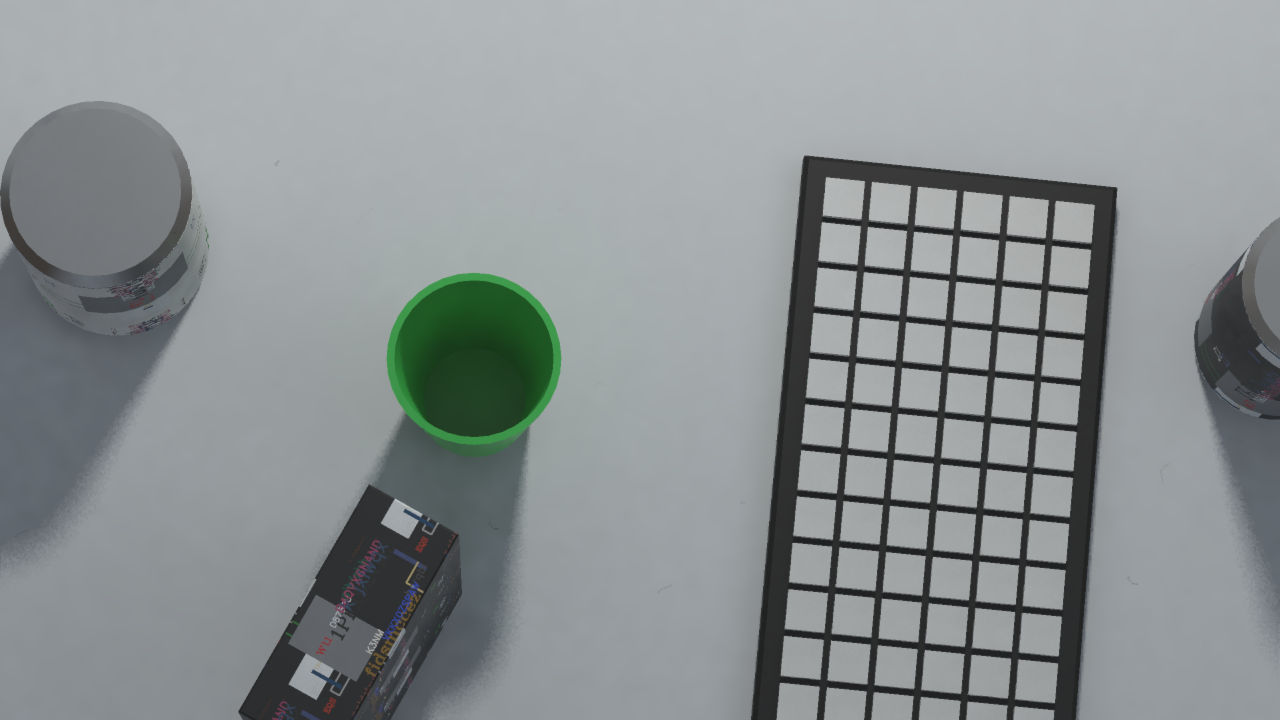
[INFO] camera range to the point at [1026, 234]: 1.74 metres.
[INFO] the point at [1245, 400] ↔ the can near [105, 217] distance: 0.47 metres.
[INFO] sensor-to-can near [105, 217] distance: 1.64 metres.
[INFO] sensor-to-cup near [474, 362] distance: 1.74 metres.
